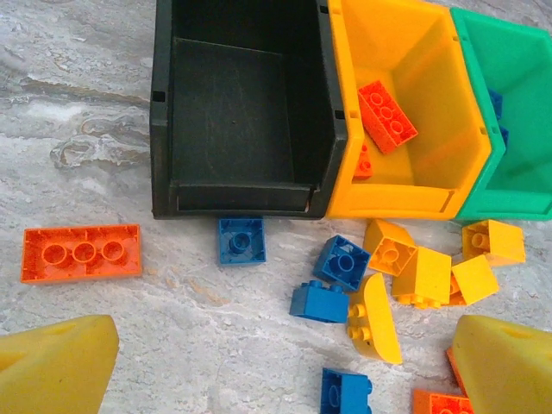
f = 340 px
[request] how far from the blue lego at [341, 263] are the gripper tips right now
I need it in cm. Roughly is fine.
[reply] 18 cm.
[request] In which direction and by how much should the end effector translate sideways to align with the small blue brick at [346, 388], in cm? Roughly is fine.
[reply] 4 cm to the right.
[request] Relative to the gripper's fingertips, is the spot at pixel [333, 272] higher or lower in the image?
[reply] Higher.
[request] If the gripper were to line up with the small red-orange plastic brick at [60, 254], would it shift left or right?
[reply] Left.
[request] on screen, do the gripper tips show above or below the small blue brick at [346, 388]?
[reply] Above.
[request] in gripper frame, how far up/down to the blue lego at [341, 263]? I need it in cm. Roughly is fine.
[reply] 8 cm down.
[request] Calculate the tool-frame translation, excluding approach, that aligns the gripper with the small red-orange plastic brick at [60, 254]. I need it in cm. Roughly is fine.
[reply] 14 cm to the left and 4 cm down.
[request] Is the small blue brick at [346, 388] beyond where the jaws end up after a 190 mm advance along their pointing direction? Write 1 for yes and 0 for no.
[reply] 0
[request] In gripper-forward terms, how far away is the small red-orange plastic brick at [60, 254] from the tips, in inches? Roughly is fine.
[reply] 4 in.
